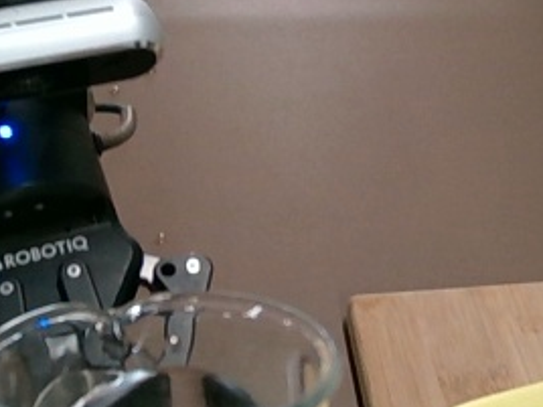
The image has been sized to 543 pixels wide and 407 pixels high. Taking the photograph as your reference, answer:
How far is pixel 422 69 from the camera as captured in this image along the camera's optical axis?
0.583 meters

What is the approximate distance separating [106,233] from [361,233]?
235 mm

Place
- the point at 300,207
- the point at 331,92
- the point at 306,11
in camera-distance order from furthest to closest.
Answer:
the point at 306,11 → the point at 331,92 → the point at 300,207

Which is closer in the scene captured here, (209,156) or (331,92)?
(209,156)

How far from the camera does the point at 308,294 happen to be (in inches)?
17.52

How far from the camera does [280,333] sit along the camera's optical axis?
14.5 centimetres

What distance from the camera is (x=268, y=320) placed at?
0.148 meters

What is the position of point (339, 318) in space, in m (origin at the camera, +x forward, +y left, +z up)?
(0.434, -0.036, -0.062)

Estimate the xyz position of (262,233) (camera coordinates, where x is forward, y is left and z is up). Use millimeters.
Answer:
(474, 6, -17)

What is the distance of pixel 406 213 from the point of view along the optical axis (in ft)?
1.597

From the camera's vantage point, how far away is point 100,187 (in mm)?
269

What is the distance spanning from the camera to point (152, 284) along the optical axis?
0.912 ft

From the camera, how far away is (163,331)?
152 millimetres

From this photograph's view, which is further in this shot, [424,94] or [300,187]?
[424,94]

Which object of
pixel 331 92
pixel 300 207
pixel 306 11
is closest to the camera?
pixel 300 207

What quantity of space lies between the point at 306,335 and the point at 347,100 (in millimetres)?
431

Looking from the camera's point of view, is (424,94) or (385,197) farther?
(424,94)

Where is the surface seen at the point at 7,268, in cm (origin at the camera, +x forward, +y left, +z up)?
(25.9, 8.8, -2.1)

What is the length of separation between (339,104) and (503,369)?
0.756 ft

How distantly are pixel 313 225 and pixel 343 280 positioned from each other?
0.043 m

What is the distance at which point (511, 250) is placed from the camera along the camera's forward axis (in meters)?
0.470

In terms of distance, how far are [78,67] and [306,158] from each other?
28.8cm

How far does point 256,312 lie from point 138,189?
35.7cm
